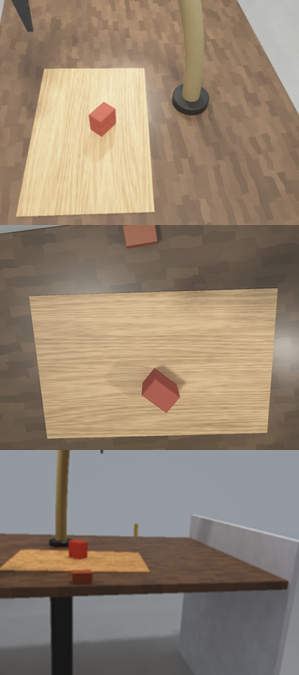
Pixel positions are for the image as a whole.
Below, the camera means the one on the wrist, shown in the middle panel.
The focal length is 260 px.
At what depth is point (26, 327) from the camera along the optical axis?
0.438m

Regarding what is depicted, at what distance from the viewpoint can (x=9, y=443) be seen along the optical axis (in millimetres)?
485

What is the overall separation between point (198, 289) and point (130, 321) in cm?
12.3

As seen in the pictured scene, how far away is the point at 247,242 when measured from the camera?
408 millimetres

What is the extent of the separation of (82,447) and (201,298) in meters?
0.351

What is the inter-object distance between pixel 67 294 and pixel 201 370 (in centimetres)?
26.4

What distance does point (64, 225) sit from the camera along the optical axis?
405mm

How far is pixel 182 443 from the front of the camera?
48.4 cm

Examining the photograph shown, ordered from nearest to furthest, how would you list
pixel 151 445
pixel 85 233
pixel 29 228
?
pixel 85 233, pixel 151 445, pixel 29 228

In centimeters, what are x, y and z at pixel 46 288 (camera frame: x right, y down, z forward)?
(-17.0, -8.2, 42.4)

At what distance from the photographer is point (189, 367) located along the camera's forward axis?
0.450 m

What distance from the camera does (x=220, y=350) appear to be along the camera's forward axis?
443mm

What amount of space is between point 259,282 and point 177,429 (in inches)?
11.59

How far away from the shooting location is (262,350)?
44.3cm

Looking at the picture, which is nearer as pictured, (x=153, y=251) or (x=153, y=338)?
(x=153, y=251)

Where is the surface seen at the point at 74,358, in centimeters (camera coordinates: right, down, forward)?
(-13.0, 3.6, 44.7)

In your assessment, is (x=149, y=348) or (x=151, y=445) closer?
(x=149, y=348)
